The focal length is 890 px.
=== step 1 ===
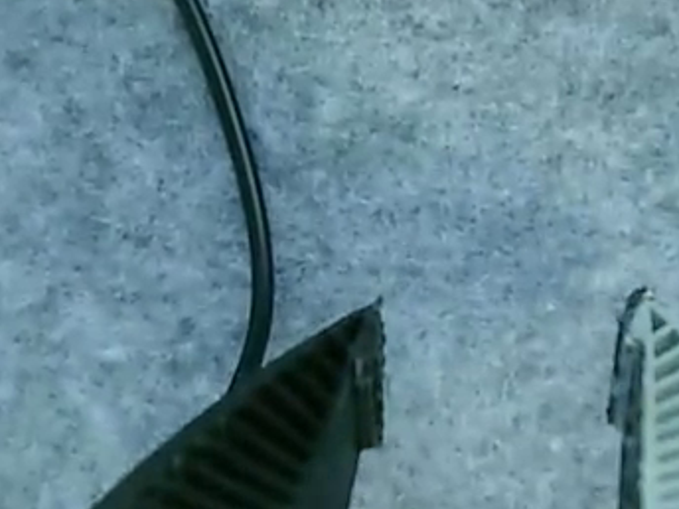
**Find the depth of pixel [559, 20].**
132 mm

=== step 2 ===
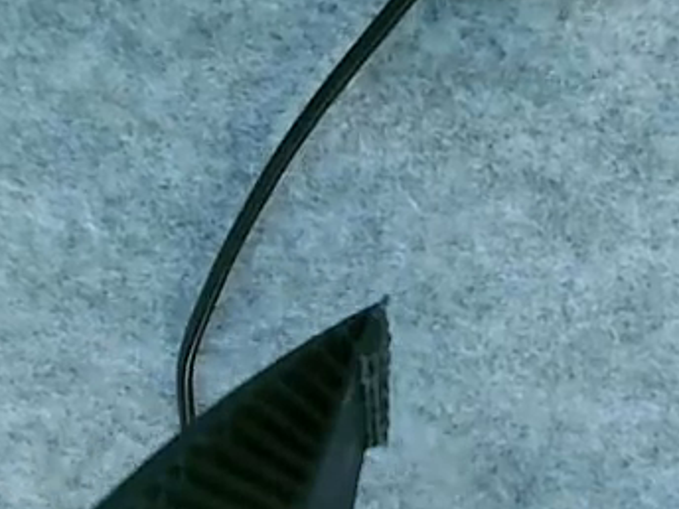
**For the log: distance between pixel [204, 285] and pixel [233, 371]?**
21 mm

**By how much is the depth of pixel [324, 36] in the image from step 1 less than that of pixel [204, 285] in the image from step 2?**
47 mm

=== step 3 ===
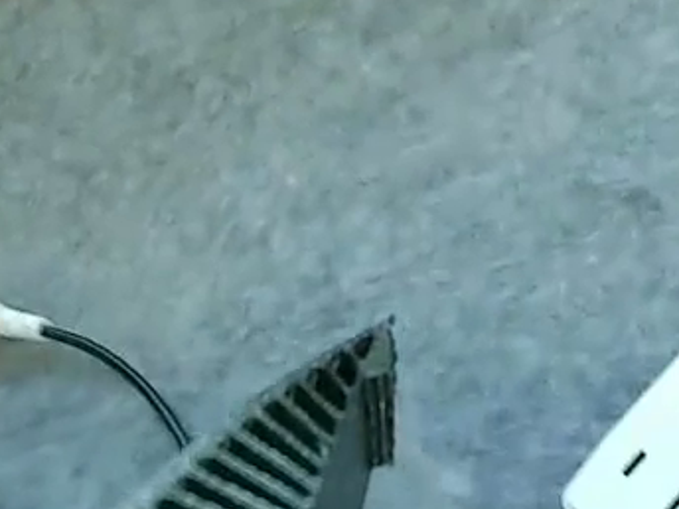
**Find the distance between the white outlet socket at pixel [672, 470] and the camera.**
192 mm

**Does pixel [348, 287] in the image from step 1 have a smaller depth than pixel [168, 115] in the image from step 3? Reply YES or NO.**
YES

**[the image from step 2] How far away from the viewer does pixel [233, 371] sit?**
195 mm

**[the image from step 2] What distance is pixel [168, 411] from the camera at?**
202 mm

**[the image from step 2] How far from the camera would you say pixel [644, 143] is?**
157 mm

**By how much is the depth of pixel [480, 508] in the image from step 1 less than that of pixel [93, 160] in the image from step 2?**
39 mm

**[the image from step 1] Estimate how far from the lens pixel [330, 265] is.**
142 mm

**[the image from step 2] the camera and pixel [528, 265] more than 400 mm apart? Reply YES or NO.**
NO

